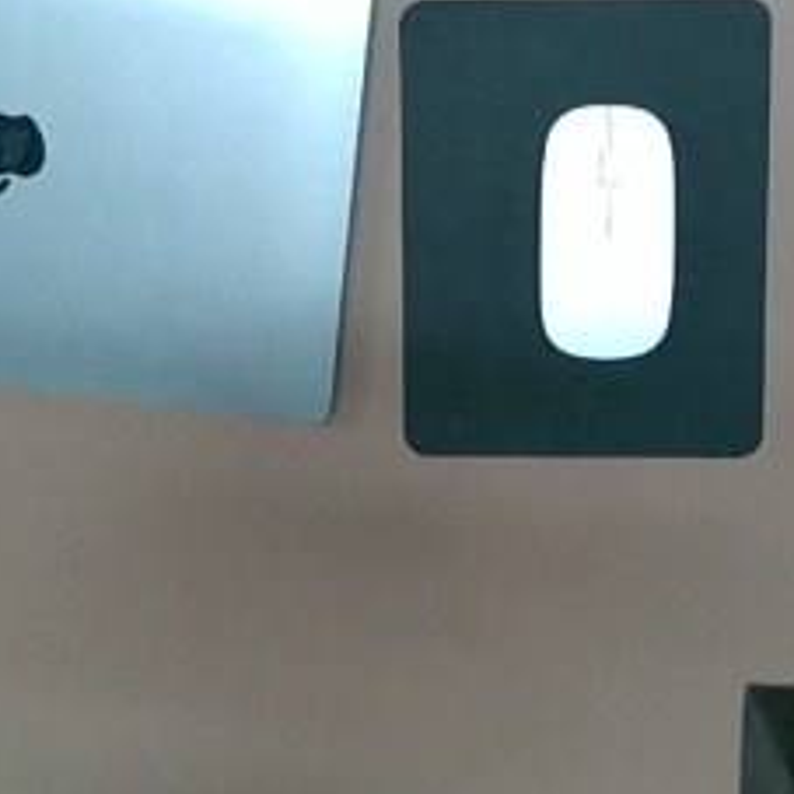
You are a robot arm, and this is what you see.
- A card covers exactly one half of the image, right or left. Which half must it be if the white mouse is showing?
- left
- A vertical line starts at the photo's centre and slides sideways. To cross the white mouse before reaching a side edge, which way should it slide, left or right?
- right
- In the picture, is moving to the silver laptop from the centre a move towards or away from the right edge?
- away from
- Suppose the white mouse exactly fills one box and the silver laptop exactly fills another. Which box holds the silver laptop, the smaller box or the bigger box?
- the bigger box
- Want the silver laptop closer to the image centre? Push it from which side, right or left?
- left
